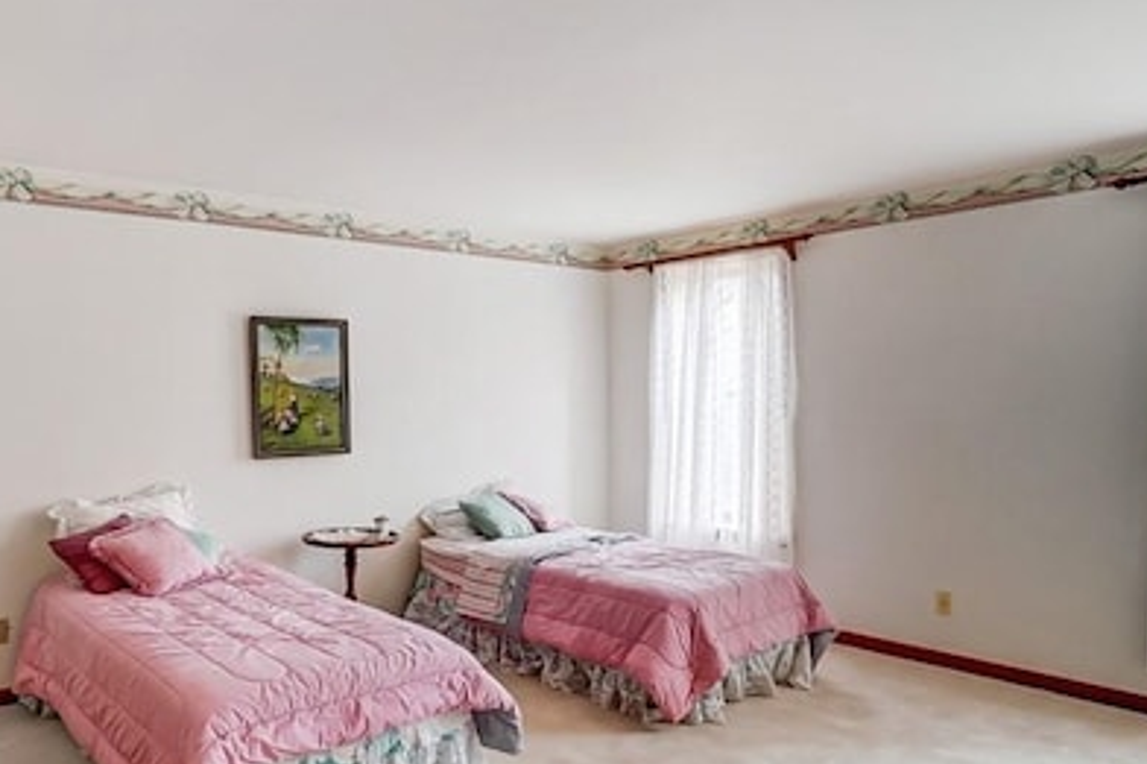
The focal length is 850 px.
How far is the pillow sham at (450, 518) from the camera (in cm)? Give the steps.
Opposite edges: (418, 513), (476, 538)
Real size ≈ 37.7 cm
Size in the image = √((476 − 418)² + (538 − 513)²) = 63 px
Distance = focal length × real size ÷ size in the image = 850 × 37.7 ÷ 63 = 508.7 cm
